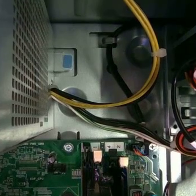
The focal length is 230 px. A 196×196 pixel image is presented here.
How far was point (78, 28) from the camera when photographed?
21.3 centimetres

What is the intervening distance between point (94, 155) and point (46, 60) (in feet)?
0.290

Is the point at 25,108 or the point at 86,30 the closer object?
the point at 25,108

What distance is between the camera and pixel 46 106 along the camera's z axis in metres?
0.157

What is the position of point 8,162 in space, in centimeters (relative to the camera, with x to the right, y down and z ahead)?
(-7.6, 5.5, 18.5)

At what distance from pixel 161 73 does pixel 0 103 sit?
0.586ft

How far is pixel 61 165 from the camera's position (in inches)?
7.42

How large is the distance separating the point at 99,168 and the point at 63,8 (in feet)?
0.443

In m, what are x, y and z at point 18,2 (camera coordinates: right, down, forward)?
(-0.029, -0.036, 0.082)

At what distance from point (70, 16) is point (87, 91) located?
6.8cm

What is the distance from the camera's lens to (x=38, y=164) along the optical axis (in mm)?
188

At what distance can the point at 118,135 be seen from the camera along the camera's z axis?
0.661 ft

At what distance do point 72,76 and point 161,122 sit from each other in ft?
0.301

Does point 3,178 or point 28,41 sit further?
point 3,178

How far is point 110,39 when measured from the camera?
0.209m

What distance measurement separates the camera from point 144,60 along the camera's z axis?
21.5cm

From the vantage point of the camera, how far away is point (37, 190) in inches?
7.30

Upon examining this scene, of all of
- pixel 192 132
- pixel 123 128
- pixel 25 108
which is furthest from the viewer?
pixel 123 128

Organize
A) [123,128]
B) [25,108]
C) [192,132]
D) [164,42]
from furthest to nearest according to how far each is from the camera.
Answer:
[164,42] → [123,128] → [192,132] → [25,108]

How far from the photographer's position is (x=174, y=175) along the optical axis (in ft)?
0.665

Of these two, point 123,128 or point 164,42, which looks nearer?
point 123,128

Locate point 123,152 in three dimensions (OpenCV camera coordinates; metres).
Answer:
(0.022, 0.047, 0.195)

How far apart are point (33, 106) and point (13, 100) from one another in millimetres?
37
